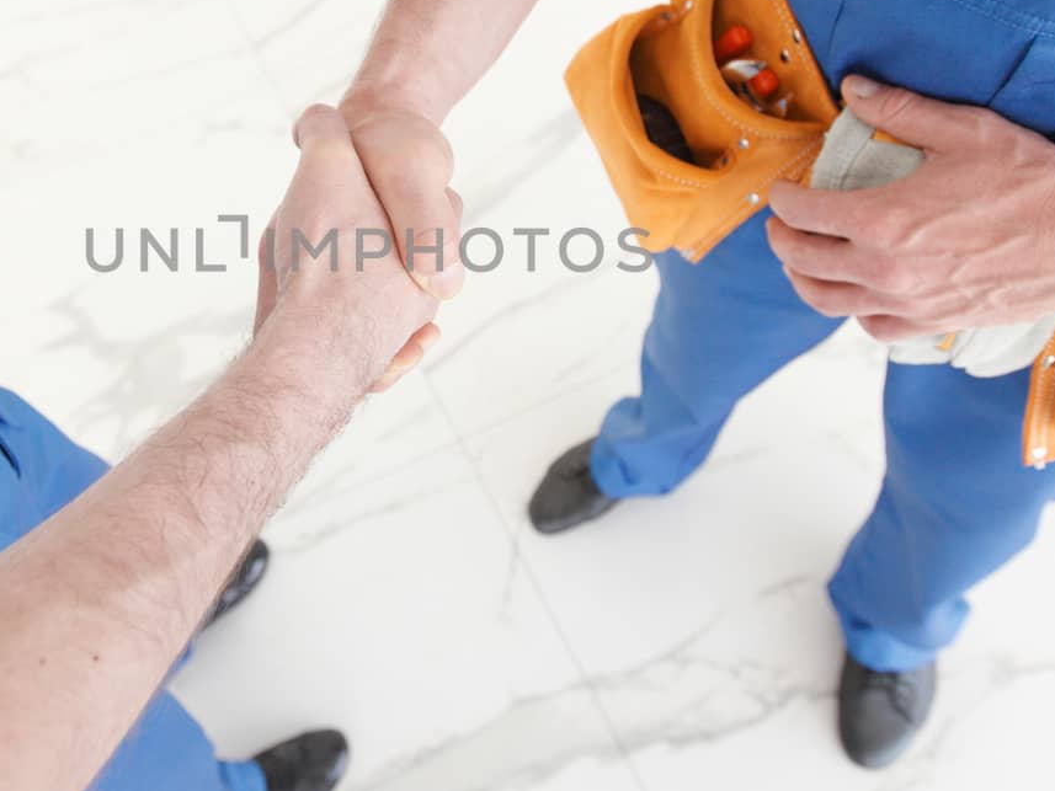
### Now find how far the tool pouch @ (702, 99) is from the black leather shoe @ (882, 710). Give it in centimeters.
66.8 cm

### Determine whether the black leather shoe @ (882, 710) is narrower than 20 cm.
yes

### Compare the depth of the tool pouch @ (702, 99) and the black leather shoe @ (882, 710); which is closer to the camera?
the tool pouch

